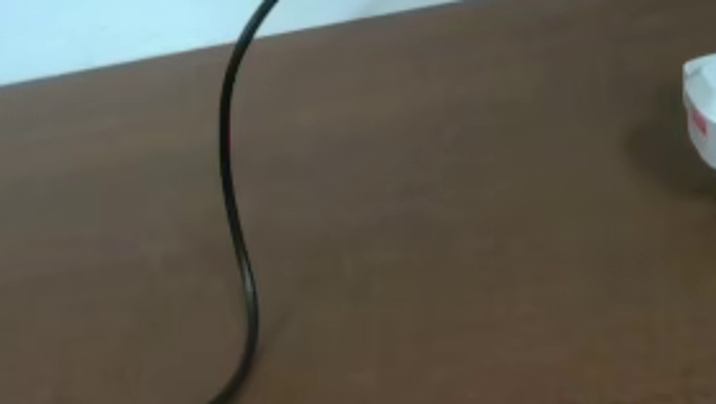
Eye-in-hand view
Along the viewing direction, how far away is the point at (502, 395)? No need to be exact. About 31 centimeters from the camera.
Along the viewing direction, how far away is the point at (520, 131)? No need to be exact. About 45 centimeters from the camera.
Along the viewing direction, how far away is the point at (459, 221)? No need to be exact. About 40 centimeters from the camera.
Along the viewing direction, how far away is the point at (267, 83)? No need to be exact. About 56 centimeters from the camera.
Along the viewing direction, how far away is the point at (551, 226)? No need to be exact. About 38 centimeters from the camera.
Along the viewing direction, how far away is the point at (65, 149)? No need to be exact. About 55 centimeters from the camera.
